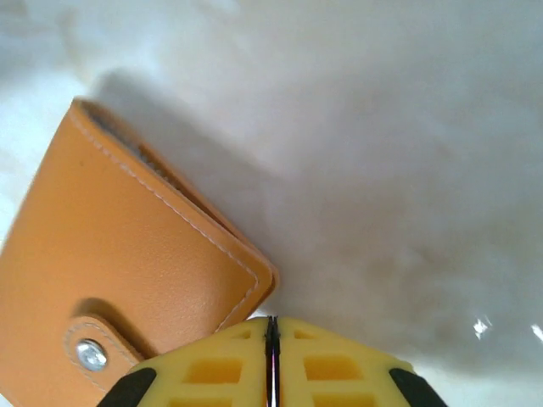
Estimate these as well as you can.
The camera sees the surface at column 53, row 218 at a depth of 3.8 inches.
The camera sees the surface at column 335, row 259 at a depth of 3.6 inches.
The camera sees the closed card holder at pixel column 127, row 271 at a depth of 3.6 inches.
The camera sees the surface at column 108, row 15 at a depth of 3.8 inches.
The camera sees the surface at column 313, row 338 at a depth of 3.0 inches.
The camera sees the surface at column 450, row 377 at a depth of 3.5 inches.
